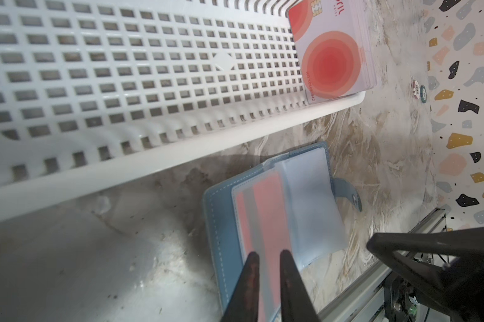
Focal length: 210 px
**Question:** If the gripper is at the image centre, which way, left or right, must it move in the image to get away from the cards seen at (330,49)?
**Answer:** left

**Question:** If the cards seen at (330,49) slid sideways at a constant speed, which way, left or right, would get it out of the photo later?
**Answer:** left

